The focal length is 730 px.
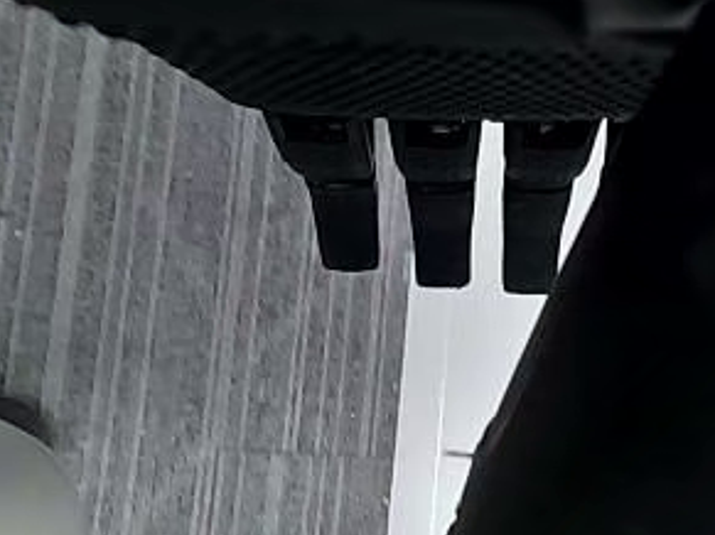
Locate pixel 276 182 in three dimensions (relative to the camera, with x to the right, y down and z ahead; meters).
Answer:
(-0.070, -0.075, 0.694)

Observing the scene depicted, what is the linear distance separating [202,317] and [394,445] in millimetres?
207

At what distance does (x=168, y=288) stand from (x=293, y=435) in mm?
164

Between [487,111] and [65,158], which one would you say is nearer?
[487,111]

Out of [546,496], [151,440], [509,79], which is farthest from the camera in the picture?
[151,440]

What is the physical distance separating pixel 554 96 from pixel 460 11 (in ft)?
0.10

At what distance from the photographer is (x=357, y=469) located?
670mm

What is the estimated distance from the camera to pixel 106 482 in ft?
1.99

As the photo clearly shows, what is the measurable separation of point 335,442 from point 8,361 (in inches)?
10.32

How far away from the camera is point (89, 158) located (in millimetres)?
642

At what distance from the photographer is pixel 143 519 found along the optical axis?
1.997 feet

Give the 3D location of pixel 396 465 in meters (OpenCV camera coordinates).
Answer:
(0.037, 0.184, 0.672)

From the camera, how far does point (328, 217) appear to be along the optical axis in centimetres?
15.5

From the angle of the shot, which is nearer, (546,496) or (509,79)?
(546,496)

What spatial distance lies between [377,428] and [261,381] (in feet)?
0.38

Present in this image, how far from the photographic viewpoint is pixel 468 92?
3.28 inches

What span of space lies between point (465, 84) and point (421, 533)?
0.58 metres

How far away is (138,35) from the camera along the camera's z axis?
0.07m

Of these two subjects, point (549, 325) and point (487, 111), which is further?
point (487, 111)

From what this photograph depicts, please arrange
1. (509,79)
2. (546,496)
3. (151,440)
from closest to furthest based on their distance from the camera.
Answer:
(546,496), (509,79), (151,440)

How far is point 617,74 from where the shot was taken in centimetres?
7.2

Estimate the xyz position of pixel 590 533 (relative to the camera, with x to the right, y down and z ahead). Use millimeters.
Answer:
(18, 21, 54)

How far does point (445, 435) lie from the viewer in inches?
23.23
